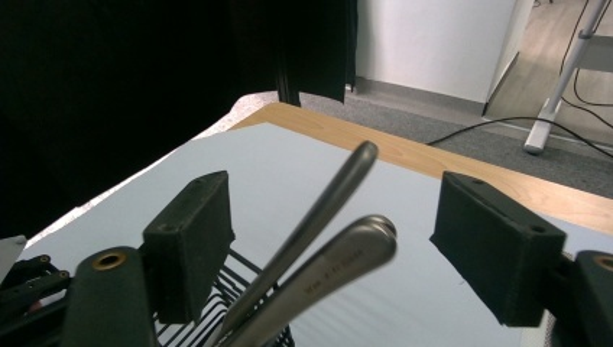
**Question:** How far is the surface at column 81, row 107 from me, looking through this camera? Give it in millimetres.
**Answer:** 1007 mm

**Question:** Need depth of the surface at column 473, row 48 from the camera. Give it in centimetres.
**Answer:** 149.2 cm

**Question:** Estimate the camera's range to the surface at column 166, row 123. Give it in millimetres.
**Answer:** 1265 mm

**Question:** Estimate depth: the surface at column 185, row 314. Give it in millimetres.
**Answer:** 74 mm

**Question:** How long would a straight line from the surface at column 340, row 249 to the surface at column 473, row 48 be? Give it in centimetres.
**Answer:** 170.7 cm

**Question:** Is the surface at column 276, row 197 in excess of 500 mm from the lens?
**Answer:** no

